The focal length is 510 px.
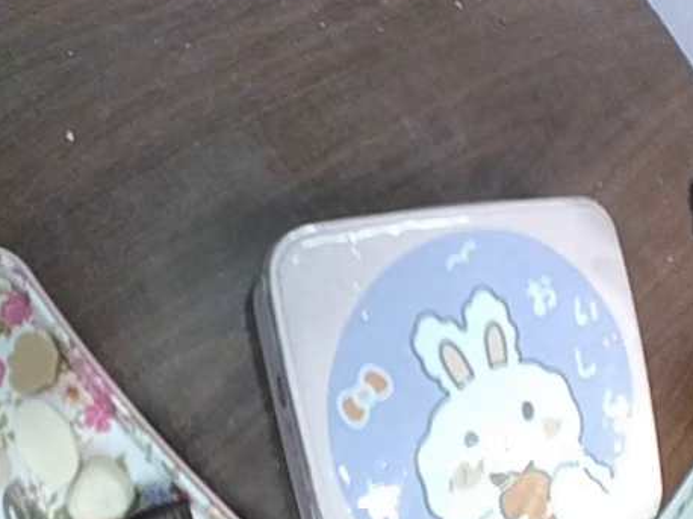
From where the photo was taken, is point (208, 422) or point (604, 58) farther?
point (604, 58)

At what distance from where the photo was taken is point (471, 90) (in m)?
0.311

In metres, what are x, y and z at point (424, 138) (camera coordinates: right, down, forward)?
(0.045, -0.071, 0.292)

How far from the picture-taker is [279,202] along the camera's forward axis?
0.259m

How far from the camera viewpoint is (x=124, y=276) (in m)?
0.229

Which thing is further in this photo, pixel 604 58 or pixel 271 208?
pixel 604 58

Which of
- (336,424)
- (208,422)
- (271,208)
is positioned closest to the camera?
(336,424)

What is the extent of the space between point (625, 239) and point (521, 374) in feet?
0.569

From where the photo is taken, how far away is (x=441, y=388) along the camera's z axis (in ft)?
0.667

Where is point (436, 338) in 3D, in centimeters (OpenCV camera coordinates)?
(3.7, 3.2, 20.7)

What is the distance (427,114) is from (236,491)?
23.3cm

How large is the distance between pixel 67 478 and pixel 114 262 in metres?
0.103

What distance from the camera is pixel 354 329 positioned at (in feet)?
0.646

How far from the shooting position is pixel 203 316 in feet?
0.772

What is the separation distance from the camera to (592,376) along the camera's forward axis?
8.88 inches

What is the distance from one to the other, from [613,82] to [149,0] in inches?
13.56

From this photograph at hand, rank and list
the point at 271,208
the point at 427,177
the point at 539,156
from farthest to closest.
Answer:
the point at 539,156, the point at 427,177, the point at 271,208

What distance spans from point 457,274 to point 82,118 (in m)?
0.205

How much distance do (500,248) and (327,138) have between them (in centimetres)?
11.3

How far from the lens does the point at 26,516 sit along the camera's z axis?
183 millimetres

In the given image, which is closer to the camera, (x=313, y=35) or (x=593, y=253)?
(x=593, y=253)

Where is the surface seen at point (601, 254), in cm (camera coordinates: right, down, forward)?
(13.0, -0.4, 23.9)

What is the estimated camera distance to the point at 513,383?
0.213 m
